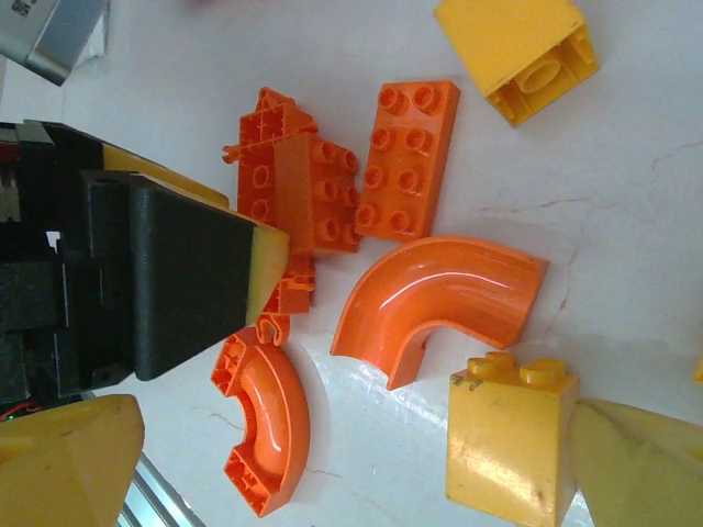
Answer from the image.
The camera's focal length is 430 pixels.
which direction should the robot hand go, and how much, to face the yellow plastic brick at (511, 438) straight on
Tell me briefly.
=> Translate 44 millimetres to the right and 25 millimetres down.
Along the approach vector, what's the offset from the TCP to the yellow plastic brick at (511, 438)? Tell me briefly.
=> Close to 17 millimetres.
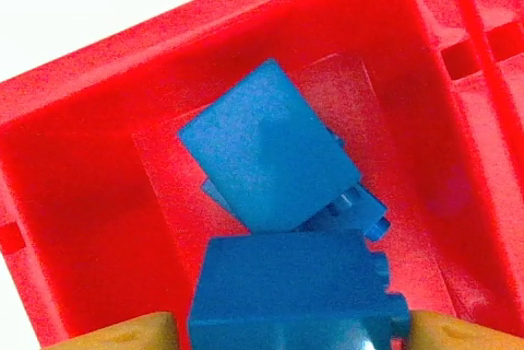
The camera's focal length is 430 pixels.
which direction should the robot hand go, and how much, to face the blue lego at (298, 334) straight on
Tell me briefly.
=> Translate 2 millimetres to the right and 11 millimetres up.
